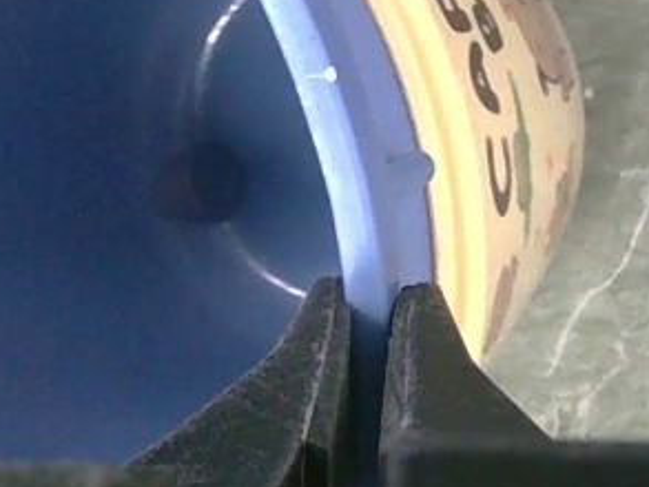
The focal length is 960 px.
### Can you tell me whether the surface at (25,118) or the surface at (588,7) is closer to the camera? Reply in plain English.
The surface at (25,118) is closer to the camera.

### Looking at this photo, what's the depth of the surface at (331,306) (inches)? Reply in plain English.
Estimated at 5.0 in.

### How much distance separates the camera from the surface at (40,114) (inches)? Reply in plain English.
The camera is 12.7 in from the surface at (40,114).

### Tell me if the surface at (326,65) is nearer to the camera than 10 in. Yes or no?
Yes

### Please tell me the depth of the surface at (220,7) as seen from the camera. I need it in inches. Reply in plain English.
Depth: 12.6 in.

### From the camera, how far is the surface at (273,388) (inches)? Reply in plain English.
Close to 3.9 in.

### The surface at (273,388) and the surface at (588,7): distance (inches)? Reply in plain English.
Somewhere around 14.4 in.

